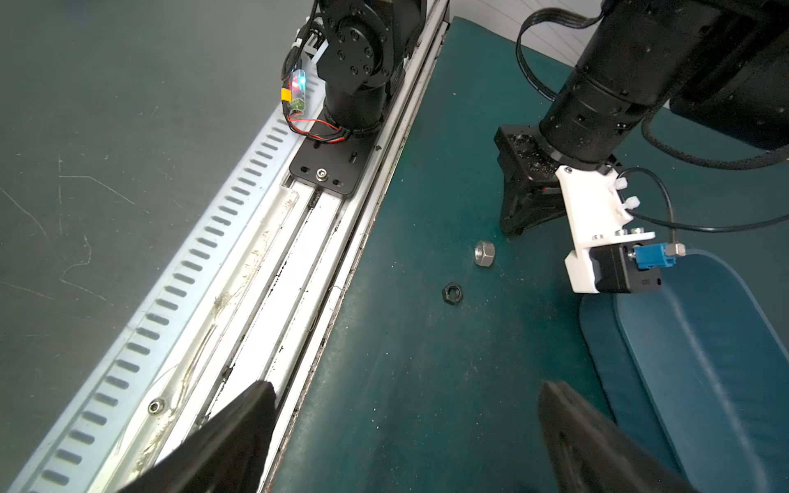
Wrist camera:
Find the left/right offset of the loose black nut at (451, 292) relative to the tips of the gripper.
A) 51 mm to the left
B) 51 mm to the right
B
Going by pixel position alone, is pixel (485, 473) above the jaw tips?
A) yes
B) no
B
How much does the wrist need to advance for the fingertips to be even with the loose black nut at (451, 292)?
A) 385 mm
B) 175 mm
B
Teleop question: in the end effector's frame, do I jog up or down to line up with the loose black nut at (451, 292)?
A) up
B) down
B
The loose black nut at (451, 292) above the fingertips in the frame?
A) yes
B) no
A
